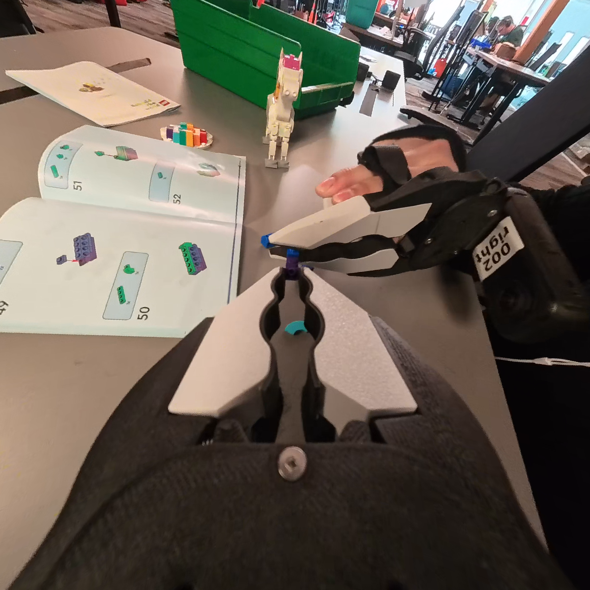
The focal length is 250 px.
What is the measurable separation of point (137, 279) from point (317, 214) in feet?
0.455

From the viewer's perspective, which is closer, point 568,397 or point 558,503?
point 558,503

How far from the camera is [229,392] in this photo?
0.223 ft

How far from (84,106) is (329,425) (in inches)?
18.44

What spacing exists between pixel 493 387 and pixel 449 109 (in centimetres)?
569.4

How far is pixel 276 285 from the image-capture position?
0.119 metres

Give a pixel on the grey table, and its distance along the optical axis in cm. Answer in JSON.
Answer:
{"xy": [96, 399], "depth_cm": 14.0}

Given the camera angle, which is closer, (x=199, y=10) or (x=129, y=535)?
(x=129, y=535)

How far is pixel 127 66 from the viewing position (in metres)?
0.434

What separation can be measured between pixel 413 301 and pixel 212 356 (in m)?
0.216

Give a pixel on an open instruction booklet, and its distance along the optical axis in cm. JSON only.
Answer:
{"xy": [127, 230], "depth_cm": 20.2}

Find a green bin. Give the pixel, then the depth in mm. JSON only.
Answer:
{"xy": [242, 54], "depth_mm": 406}

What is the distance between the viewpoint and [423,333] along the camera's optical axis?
220 mm

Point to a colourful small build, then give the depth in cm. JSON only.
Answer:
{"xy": [186, 134], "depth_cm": 31.5}

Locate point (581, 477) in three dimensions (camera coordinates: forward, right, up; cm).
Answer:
(15.9, 18.4, -11.7)

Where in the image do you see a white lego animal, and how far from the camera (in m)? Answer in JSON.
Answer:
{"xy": [282, 108], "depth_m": 0.294}

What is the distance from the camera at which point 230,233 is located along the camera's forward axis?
0.224 meters

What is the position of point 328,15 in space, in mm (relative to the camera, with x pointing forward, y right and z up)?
(4426, 602, 5003)

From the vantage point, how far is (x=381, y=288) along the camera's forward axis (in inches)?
9.53

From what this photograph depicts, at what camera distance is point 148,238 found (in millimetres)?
201

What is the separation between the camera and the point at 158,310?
17.5cm

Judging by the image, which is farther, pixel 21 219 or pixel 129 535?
pixel 21 219
